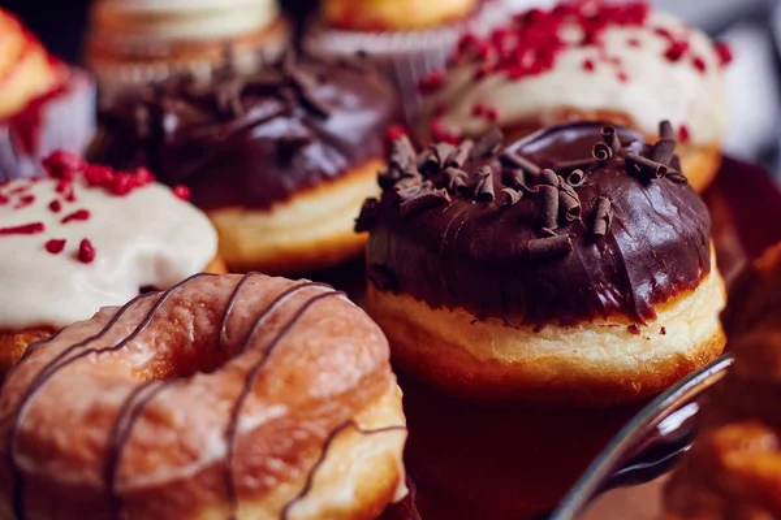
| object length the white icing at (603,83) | 9 centimetres |
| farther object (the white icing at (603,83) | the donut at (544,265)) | The white icing |
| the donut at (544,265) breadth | 9 centimetres |
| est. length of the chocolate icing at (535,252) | 8 centimetres |
